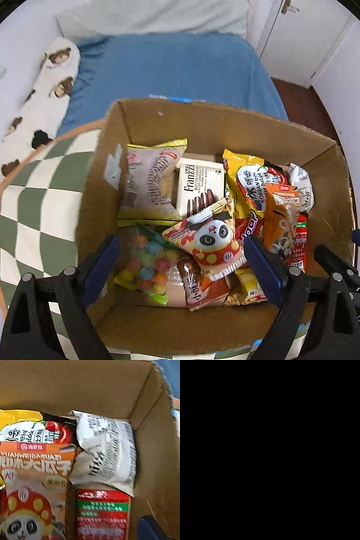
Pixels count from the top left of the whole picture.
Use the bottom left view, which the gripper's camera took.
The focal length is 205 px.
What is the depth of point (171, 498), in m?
0.147
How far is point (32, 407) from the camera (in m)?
0.251
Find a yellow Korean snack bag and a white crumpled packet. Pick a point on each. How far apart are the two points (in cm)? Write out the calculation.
Yellow Korean snack bag: at (25, 427), depth ≈ 24.8 cm
White crumpled packet: at (105, 450), depth ≈ 20.9 cm
Gap in the image plane ≈ 9.5 cm
Depth gap = 24.8 - 20.9 = 3.9 cm
Distance = √(gap in the image plane² + depth gap²) = √(9.5² + 3.9²) = 10.3 cm
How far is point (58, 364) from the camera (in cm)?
18.5
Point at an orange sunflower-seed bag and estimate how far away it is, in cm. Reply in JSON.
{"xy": [32, 497], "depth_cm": 18.0}
